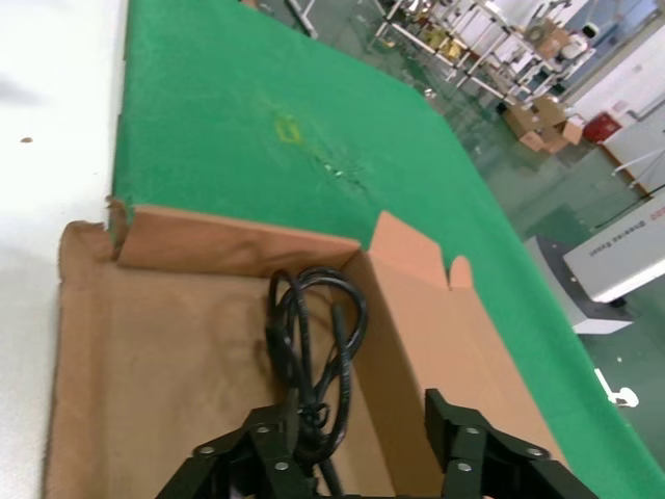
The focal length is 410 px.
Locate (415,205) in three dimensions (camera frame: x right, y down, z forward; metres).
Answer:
(0.107, -0.062, 0.544)

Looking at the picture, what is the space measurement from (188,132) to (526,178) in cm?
387.2

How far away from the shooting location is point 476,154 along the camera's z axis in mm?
3394

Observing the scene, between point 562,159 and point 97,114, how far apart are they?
5487 mm

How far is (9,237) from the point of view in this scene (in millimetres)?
243

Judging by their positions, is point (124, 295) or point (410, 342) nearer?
point (124, 295)

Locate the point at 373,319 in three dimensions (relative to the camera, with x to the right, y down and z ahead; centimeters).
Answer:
(3.0, 5.3, 31.7)

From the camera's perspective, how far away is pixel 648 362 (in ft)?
8.976

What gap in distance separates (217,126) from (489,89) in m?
4.958

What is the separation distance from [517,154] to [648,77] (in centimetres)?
305.9

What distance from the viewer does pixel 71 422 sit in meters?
0.170

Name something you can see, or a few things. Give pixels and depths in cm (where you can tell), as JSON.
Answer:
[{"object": "box floor", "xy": [155, 353], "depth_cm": 24.1}, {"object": "cord", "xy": [312, 332]}]

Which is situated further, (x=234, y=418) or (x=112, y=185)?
(x=112, y=185)

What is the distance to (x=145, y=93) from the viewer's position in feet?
1.233

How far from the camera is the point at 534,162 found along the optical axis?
13.620 feet

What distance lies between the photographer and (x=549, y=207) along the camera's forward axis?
3.558m

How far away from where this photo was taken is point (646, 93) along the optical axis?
5.506 metres

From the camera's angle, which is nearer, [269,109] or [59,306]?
[59,306]
